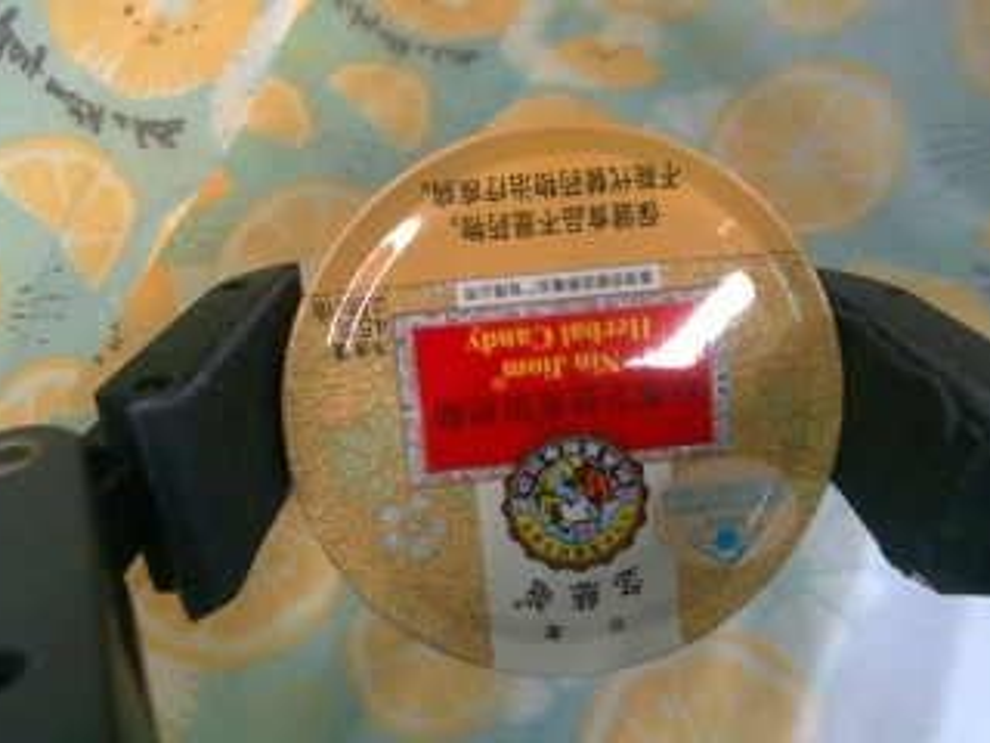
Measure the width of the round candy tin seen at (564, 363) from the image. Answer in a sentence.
The breadth of the round candy tin seen at (564, 363) is about 6.9 centimeters.
